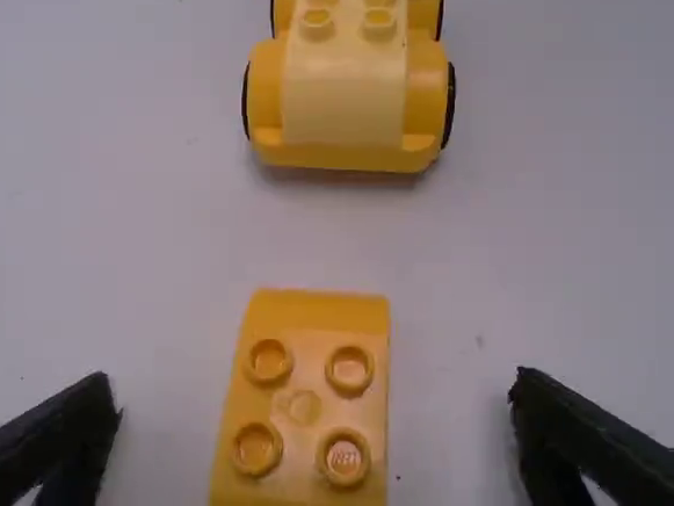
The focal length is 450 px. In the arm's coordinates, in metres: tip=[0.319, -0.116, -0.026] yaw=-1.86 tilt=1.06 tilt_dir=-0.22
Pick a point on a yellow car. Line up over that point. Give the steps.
Yellow car: pixel (348, 88)
Going straight down, the gripper lands at: (315, 396)
Error right in the image: about 0.012 m
Error up in the image: about 0.070 m
Image right, in the arm's axes = (cos(yaw), sin(yaw)) = (cos(-1.86), sin(-1.86)) = (-0.285, -0.958)
Image up, in the arm's axes = (-sin(yaw), cos(yaw)) = (0.958, -0.285)
Move = error right * image right + error up * image up = 0.012 * (-0.285, -0.958) + 0.070 * (0.958, -0.285) = (0.064, -0.031) m
Target = tip + move = (0.319, -0.116) + (0.064, -0.031) = (0.383, -0.147) m
Distance to move = sqrt(0.064^2 + (-0.031)^2) = 0.071 m
Lined up already (within 0.02 m)? 0.071 >= 0.02, so no
